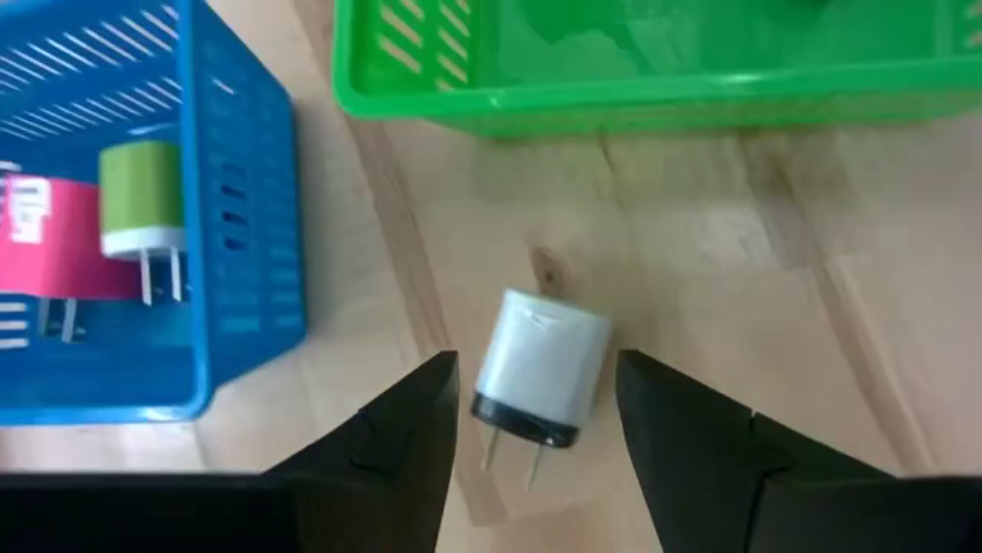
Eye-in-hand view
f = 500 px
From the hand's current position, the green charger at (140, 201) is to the left.
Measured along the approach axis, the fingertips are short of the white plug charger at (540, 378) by 5 millimeters.
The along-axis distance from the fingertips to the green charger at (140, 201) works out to 51 millimeters.
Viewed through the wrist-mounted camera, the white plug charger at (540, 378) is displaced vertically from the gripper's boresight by 6 millimeters down.
